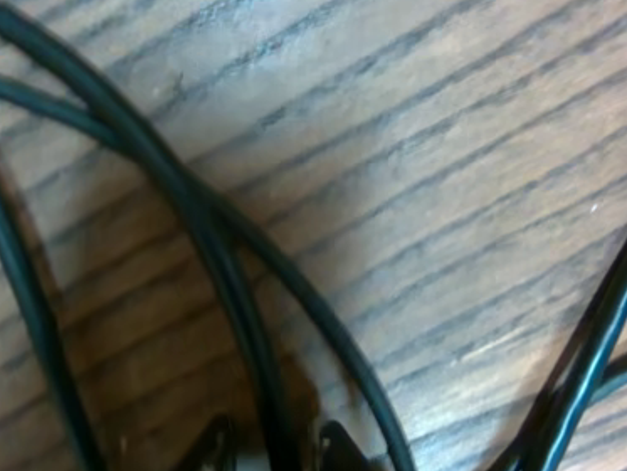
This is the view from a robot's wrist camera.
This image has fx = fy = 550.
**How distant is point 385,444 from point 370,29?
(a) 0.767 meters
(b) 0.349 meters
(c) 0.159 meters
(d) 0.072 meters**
(d)

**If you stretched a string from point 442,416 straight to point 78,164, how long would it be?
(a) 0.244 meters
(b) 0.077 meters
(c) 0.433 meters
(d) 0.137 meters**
(b)

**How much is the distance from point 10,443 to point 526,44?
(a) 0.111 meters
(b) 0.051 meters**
(a)

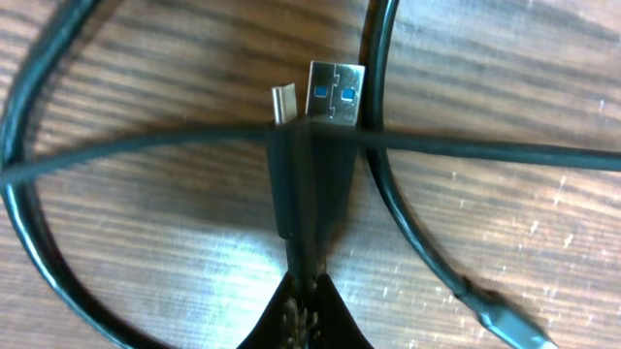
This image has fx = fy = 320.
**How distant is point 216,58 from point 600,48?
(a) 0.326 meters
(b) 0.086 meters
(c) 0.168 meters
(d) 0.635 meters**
(b)

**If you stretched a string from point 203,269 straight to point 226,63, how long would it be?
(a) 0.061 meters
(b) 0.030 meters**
(a)

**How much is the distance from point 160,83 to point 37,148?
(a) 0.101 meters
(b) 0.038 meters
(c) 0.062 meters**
(b)

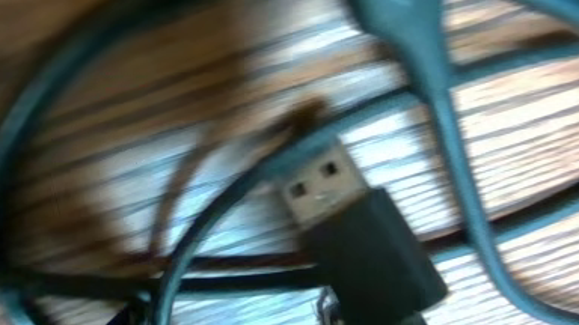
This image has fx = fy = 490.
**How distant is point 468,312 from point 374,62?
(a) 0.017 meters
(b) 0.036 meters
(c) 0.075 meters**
(c)

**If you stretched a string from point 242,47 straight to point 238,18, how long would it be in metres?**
0.004 meters

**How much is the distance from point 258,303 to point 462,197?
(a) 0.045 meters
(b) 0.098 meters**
(a)

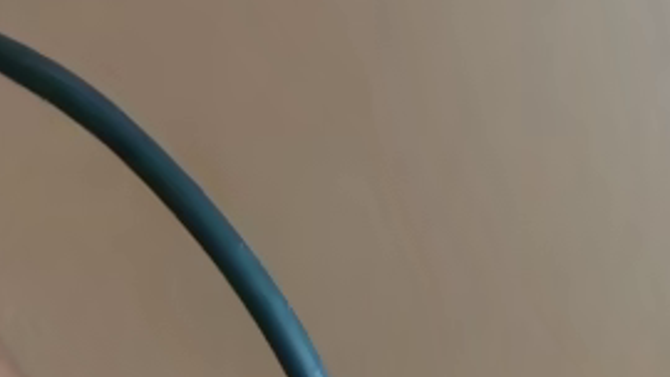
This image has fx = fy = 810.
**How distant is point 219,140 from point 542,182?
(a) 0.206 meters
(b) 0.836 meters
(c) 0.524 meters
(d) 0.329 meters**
(a)

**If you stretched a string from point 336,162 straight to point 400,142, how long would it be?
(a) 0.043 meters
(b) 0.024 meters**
(a)

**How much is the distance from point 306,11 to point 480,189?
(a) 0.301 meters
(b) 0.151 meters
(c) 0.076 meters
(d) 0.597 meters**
(b)

